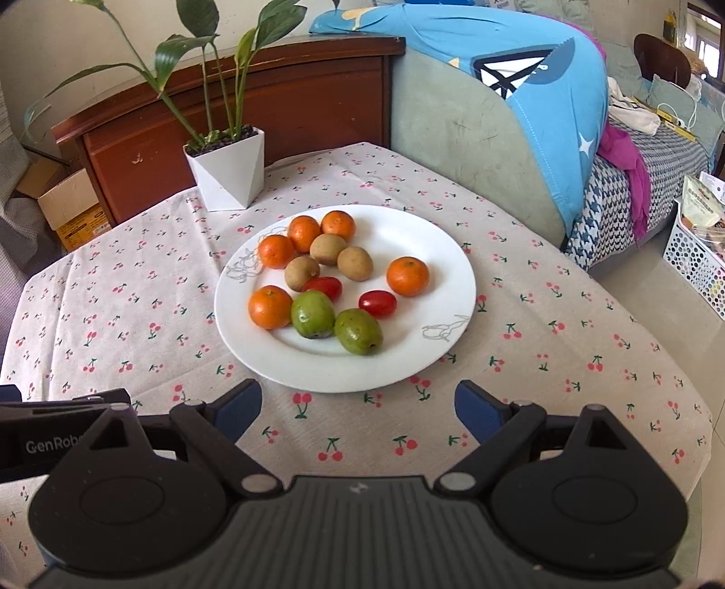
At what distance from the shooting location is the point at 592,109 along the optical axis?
0.235 meters

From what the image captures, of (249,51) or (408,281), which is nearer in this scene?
(408,281)

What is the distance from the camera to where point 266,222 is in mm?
350

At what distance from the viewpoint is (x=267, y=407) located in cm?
20.4

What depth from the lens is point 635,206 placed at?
43.7cm

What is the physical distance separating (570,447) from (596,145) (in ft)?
1.176

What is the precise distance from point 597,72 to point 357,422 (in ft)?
1.251

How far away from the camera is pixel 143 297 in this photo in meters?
0.277

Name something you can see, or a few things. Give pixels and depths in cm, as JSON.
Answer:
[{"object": "cherry-print tablecloth", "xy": [136, 317], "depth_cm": 26.0}, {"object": "green plant", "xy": [226, 177], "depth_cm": 33.8}, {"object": "white plate", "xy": [407, 362], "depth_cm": 20.6}]

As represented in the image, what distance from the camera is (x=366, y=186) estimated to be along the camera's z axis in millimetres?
390

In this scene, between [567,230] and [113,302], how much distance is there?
20.22 inches

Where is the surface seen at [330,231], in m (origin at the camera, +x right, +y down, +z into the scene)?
(-0.024, -0.063, 0.286)

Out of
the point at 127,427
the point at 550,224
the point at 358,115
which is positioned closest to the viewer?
the point at 127,427

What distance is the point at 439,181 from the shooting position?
388 millimetres

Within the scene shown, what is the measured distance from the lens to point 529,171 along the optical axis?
324 mm

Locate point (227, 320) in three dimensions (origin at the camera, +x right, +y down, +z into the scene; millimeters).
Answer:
(-96, 12, 237)

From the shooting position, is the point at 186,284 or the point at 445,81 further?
the point at 445,81

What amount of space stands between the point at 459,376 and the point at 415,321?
50mm
